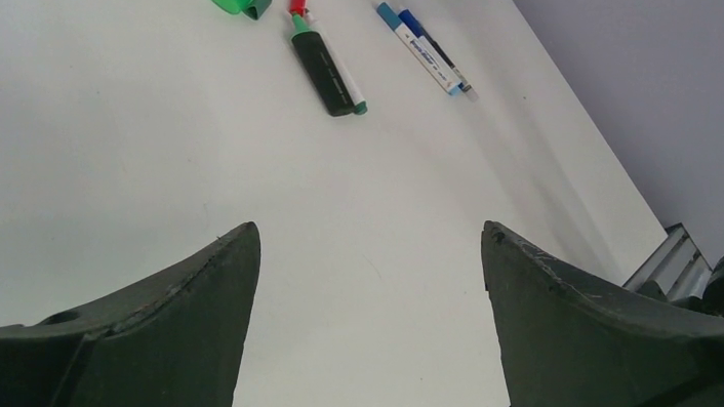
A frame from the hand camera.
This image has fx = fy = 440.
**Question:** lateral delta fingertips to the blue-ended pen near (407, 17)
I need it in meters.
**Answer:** 0.037 m right, approximately.

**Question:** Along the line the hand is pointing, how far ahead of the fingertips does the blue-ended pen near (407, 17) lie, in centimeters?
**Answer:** About 35.3 cm along the axis.

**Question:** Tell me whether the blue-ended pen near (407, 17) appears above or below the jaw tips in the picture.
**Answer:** In the picture, the blue-ended pen near (407, 17) is above the jaw tips.

